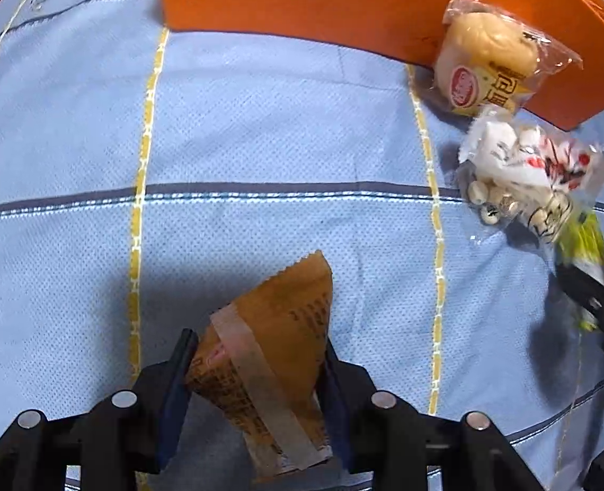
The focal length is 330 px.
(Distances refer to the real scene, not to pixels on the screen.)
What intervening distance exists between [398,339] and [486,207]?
0.103 meters

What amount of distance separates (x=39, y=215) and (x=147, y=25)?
14.5 centimetres

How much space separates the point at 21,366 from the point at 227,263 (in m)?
0.141

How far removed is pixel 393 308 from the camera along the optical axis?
171mm

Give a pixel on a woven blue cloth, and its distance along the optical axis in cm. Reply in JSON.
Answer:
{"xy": [257, 132], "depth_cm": 16.9}

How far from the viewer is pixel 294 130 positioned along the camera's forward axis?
0.567 feet

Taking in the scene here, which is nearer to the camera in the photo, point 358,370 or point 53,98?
point 358,370

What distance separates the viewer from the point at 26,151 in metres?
0.143

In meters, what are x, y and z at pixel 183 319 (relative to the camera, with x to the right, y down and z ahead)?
(-0.058, 0.037, 0.151)

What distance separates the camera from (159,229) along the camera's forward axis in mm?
154

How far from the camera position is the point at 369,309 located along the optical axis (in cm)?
16.8

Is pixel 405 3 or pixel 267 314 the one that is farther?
pixel 405 3

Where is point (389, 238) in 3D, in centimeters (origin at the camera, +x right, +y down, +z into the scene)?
(4.8, -0.4, 17.5)

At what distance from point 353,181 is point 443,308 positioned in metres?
0.090

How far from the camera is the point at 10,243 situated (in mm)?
135

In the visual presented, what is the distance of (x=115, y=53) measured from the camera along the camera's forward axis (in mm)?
161

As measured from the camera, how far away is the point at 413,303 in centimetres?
17.3

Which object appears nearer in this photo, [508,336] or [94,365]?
[94,365]
